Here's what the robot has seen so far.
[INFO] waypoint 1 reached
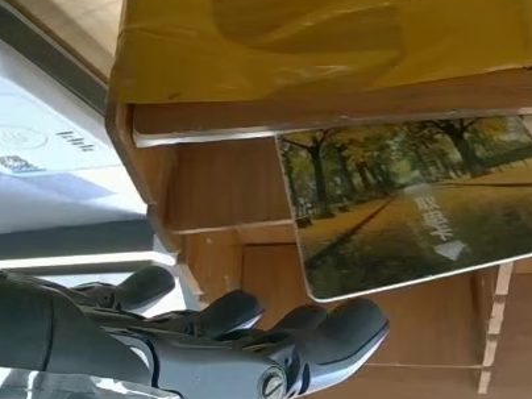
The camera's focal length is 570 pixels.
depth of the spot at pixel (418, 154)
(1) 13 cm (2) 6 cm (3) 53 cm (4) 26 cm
1
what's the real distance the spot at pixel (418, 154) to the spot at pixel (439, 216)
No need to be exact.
2 cm
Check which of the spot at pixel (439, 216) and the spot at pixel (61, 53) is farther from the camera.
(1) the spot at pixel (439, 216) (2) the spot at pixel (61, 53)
2
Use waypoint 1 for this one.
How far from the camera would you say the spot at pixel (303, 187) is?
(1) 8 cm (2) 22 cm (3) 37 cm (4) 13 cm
4
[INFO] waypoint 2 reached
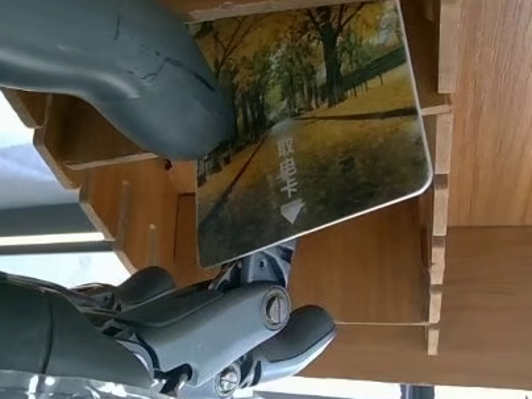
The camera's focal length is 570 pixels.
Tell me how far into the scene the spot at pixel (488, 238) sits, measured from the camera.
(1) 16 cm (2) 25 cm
2
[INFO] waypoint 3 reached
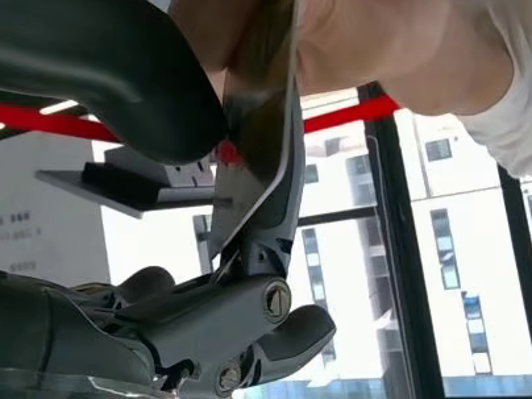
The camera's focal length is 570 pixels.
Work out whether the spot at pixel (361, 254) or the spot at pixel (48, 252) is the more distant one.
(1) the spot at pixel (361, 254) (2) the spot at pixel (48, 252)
1
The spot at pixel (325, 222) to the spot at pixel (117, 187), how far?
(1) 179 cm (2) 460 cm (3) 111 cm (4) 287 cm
4
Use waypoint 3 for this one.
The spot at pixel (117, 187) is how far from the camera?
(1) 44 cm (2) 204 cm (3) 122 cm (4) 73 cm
3
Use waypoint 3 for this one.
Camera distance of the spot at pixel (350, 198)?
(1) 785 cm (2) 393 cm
2
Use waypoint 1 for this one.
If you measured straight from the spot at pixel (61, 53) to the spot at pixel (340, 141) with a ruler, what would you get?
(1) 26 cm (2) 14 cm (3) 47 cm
2
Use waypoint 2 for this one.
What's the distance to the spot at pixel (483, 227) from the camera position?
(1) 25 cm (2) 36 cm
1
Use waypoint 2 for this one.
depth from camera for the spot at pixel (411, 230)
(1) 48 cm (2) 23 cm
2
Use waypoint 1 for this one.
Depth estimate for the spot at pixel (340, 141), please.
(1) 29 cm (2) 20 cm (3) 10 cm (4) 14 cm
4
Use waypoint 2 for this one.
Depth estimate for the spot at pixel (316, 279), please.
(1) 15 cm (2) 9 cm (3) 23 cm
3
